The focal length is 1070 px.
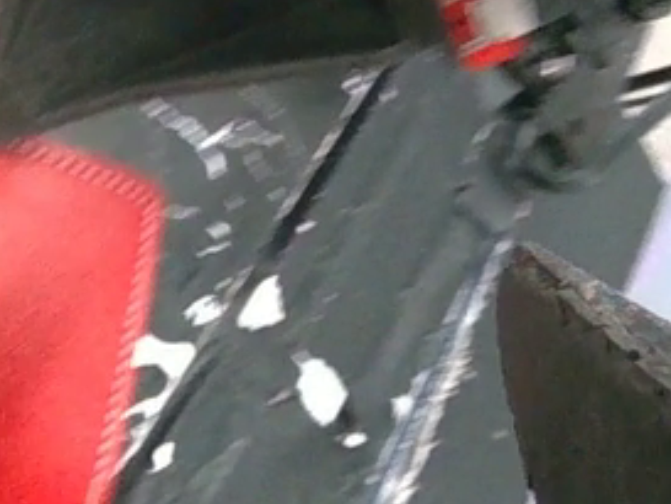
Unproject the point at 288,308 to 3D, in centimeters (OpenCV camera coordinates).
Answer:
(-1.2, 1.4, 27.2)

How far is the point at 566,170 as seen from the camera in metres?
0.36

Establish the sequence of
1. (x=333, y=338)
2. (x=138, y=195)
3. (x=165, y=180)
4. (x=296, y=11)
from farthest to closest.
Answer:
(x=333, y=338) > (x=165, y=180) > (x=138, y=195) > (x=296, y=11)

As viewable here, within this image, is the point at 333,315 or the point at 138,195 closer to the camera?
the point at 138,195

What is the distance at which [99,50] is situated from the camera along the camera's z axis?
16.9 cm

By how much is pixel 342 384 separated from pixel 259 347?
3.1 cm

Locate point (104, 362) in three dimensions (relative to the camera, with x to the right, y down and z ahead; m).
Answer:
(-0.044, 0.021, 0.203)

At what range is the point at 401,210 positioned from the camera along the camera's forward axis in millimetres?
308

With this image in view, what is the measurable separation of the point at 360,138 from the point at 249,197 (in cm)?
4.7

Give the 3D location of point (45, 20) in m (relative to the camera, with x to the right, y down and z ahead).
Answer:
(-0.046, -0.037, 0.163)

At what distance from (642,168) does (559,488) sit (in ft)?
0.98

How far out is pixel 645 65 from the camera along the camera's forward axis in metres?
0.42

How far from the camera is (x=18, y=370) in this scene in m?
0.19

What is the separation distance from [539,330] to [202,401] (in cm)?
13.0

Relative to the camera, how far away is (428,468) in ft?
0.98

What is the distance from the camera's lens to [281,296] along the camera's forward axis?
0.27 metres

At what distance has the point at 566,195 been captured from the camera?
1.203ft

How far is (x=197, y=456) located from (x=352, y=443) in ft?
0.17

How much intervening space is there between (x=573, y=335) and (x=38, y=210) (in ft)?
0.36

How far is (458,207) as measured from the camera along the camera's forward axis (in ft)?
1.07

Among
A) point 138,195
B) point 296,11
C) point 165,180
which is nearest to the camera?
point 296,11

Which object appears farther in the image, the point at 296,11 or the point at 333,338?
the point at 333,338
